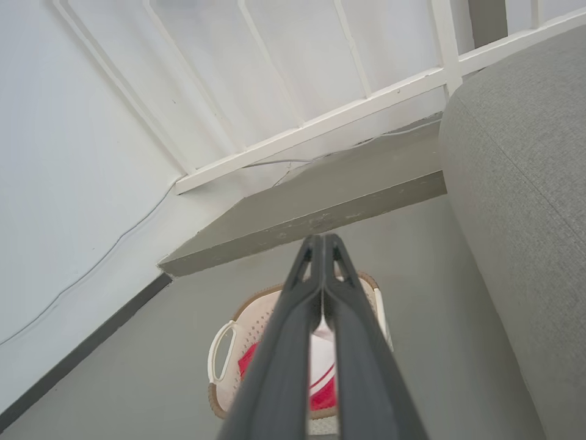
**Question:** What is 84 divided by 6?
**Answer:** 14

**Question:** What's the depth of the spot at pixel (549, 189) in this frame?
**Answer:** 9.0 inches

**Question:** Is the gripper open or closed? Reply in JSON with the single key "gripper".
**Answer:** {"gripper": "closed"}

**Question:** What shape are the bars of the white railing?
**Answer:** Long, thin and straight

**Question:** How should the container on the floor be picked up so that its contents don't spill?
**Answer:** Lift by the handles, keeping it level

